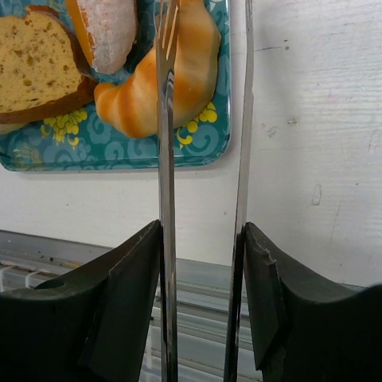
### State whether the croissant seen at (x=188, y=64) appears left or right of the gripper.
left

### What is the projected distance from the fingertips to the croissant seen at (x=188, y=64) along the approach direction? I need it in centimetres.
10.7cm

